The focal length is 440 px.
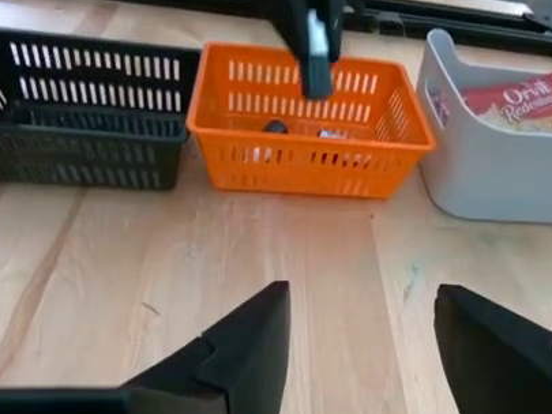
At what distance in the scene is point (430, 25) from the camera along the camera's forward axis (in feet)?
1.64

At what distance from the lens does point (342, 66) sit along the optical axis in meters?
0.34

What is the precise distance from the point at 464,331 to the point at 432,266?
0.20m

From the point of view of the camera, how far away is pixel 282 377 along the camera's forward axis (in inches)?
3.67

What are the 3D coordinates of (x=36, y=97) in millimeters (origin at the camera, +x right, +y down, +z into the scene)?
(-175, -81, 344)

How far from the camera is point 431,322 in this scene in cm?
24.0

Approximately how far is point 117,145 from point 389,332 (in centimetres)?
18.4

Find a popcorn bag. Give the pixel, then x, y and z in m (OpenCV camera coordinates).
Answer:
(548, 101), at (0.210, -0.082, 0.321)

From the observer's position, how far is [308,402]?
0.20m

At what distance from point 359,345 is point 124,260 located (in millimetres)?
138

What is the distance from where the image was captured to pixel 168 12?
1.596 feet

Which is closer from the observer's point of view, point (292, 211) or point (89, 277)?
point (89, 277)

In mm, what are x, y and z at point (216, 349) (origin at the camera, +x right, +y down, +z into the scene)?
(-9, 22, 70)

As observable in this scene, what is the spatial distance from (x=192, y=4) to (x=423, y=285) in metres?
0.40

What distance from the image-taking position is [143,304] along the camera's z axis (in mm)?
235

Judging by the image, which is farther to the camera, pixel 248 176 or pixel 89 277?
pixel 248 176

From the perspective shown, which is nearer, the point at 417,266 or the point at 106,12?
the point at 417,266

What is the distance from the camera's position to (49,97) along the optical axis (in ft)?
1.13

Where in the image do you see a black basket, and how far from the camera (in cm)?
(42, 105), 34.5 cm
